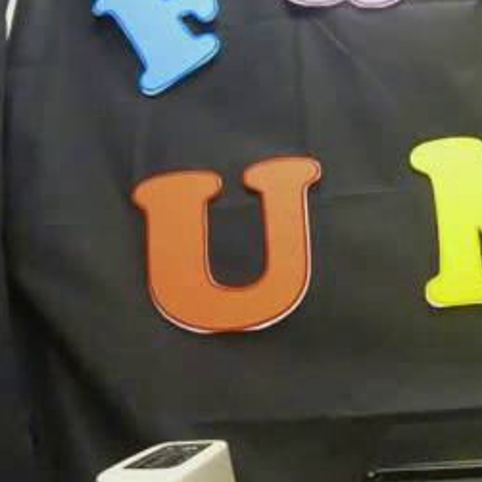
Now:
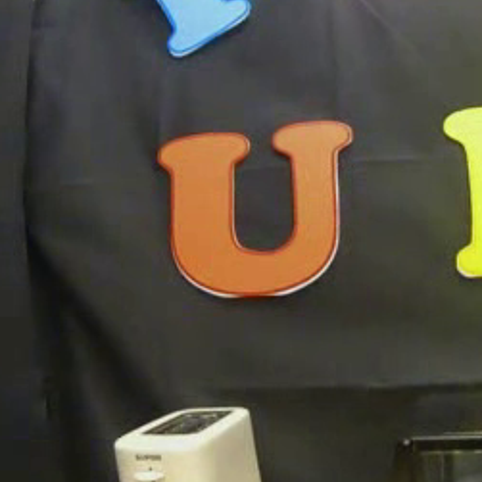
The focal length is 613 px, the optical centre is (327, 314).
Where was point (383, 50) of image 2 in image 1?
[349, 83]
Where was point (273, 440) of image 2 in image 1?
[251, 471]
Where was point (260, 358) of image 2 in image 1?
[236, 391]
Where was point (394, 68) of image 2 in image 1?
[360, 100]
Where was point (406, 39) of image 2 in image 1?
[371, 71]
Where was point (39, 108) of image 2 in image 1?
[16, 147]
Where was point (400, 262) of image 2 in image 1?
[370, 294]
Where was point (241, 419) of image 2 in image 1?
[219, 451]
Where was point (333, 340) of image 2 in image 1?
[306, 372]
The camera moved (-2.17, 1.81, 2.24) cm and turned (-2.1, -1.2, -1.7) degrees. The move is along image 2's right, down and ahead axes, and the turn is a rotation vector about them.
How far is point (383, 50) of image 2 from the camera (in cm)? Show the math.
In image 1: (349, 83)
Lens distortion: too large to triangulate
Depth by eye ~ 86.5 cm
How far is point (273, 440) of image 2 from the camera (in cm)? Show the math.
In image 1: (251, 471)
Lens distortion: too large to triangulate
Depth by eye ~ 86.9 cm
